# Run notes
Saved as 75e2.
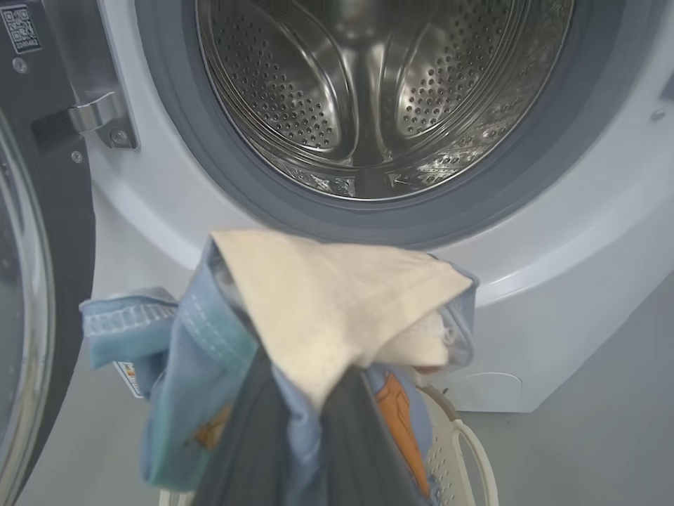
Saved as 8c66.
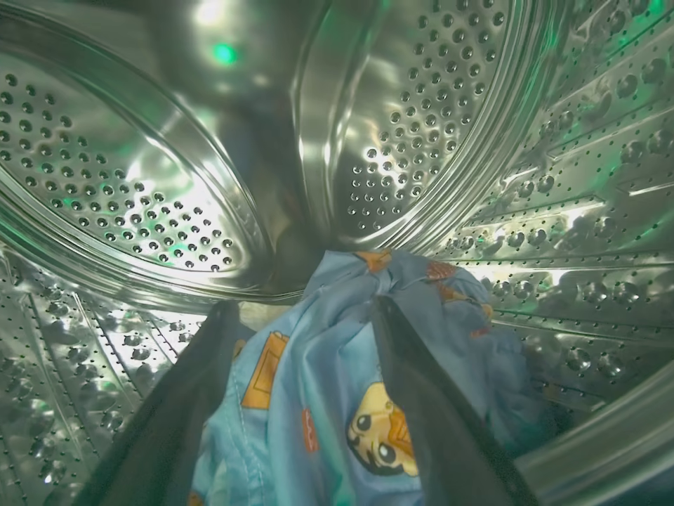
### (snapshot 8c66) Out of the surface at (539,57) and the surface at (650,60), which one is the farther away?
the surface at (539,57)

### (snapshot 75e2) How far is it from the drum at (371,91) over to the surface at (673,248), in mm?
442 millimetres

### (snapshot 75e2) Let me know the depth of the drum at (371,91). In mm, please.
568 millimetres

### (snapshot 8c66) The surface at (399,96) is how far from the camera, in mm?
297 millimetres

